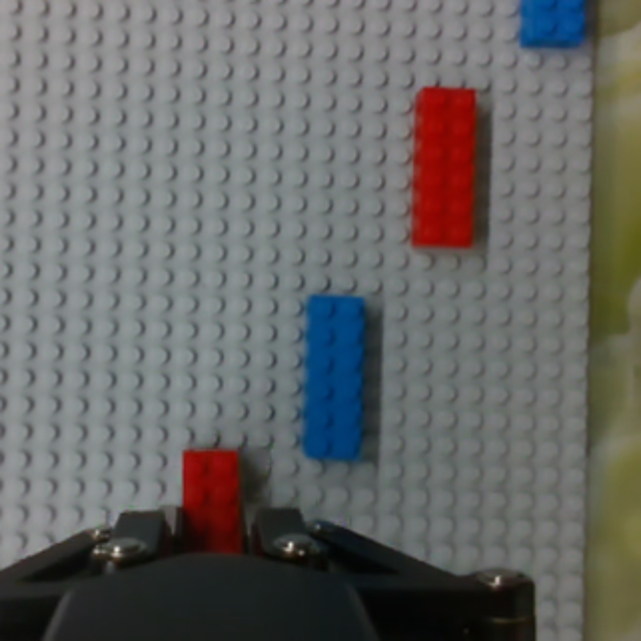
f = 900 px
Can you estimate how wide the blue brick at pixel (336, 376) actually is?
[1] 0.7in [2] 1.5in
1

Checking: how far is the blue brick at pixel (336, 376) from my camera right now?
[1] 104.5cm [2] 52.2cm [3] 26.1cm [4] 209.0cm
3

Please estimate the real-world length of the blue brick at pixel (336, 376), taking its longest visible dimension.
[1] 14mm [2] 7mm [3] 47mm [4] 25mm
3

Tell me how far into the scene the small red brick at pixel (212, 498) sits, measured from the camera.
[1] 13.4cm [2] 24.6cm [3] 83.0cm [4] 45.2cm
2

